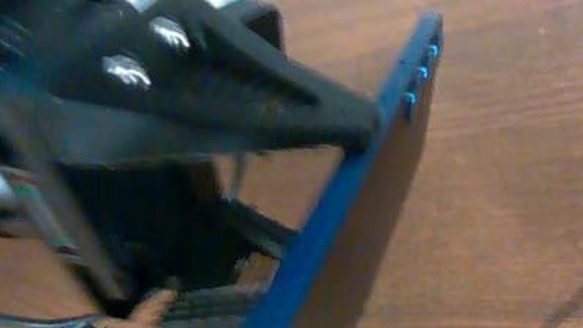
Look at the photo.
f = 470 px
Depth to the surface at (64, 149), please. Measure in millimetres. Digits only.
115
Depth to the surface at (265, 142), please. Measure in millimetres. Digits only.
124
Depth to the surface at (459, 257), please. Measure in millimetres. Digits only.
286
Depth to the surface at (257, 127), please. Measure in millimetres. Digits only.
123
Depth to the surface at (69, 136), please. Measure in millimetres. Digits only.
114
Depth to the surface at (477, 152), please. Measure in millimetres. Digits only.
319
